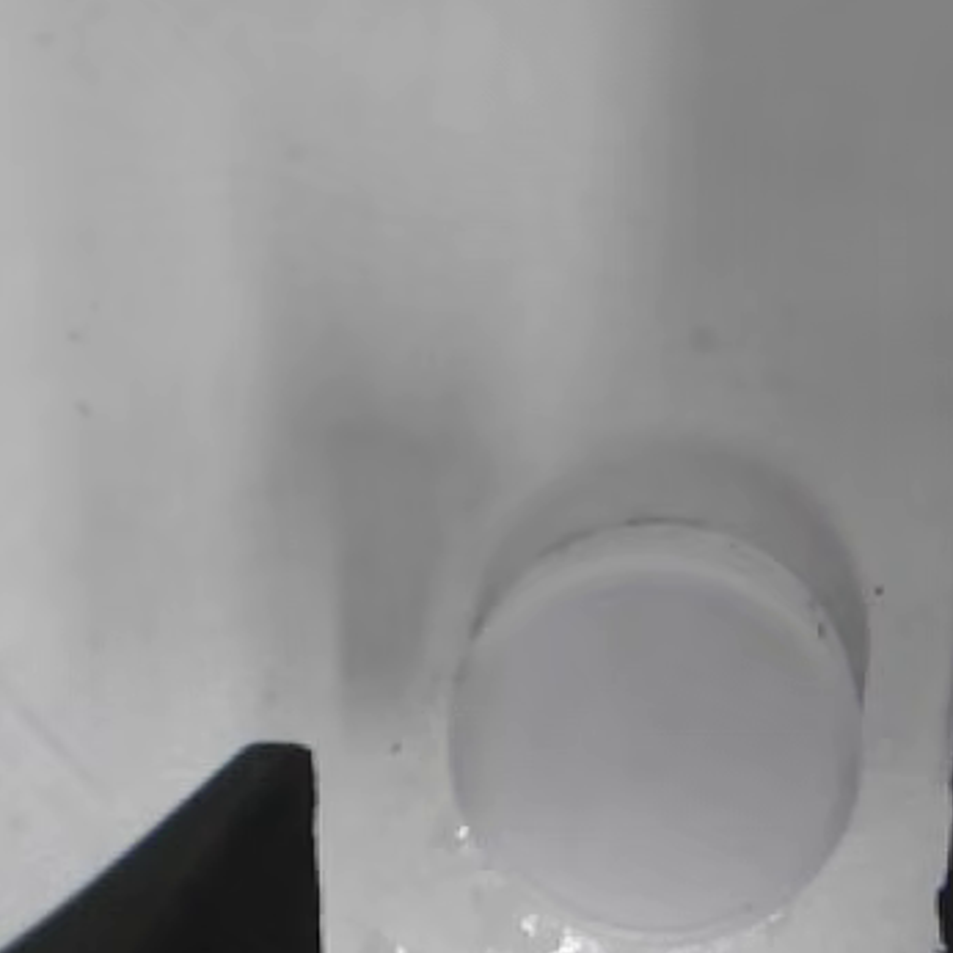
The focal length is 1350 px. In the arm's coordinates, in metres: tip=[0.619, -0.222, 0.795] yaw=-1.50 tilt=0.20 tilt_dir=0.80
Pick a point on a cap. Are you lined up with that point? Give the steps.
Cap: at (651, 742)
Where the gripper would land: (645, 795)
Offset right in the image ≈ 0.000 m
Offset up in the image ≈ 0.006 m
Image right, in the arm's axes = (cos(yaw), sin(yaw)) = (cos(-1.50), sin(-1.50)) = (0.071, -0.997)
Image up, in the arm's axes = (-sin(yaw), cos(yaw)) = (0.997, 0.071)
Move = offset right · image right + offset up · image up = 0.000 · (0.071, -0.997) + 0.006 · (0.997, 0.071) = (0.006, 0.000) m
Target = tip + move = (0.619, -0.222) + (0.006, 0.000) = (0.625, -0.222) m
Distance to move = √(0.006² + 0.000²) = 0.006 m
Lined up (within 0.02 m)? 0.006 < 0.02, so yes
